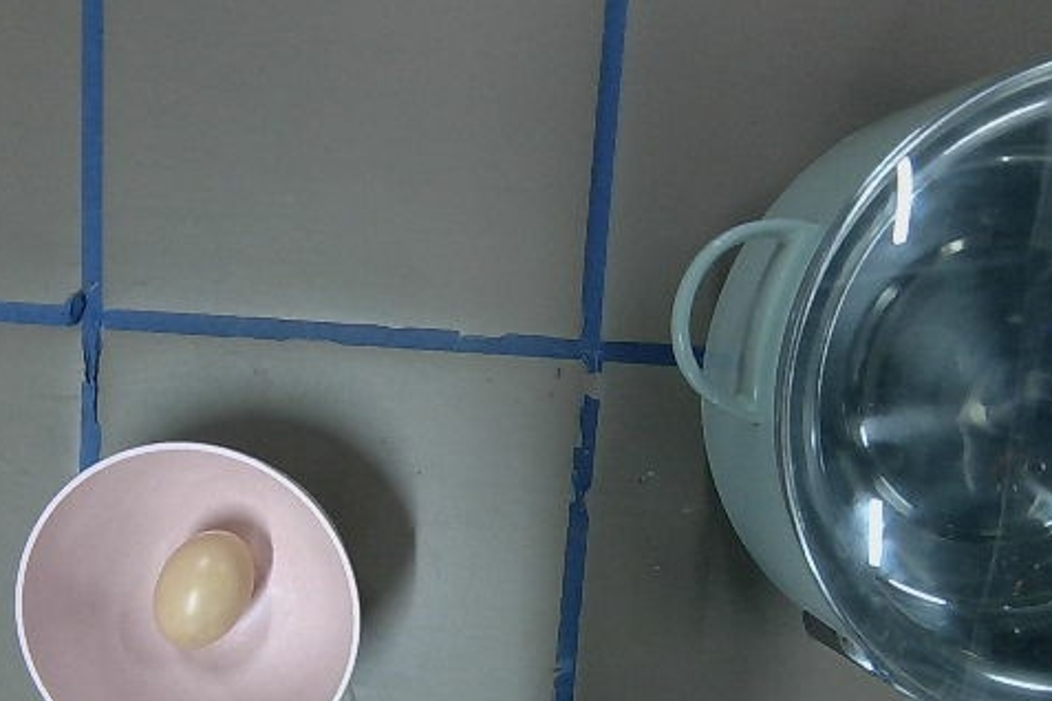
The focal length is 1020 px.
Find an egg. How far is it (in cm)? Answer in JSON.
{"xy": [201, 589], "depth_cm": 47.6}
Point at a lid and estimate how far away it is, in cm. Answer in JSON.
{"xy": [975, 430], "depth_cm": 44.6}
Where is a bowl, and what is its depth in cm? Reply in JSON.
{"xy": [98, 671], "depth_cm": 47.2}
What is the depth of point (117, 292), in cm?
48.9
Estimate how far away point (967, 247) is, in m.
0.430
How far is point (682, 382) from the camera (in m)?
0.484
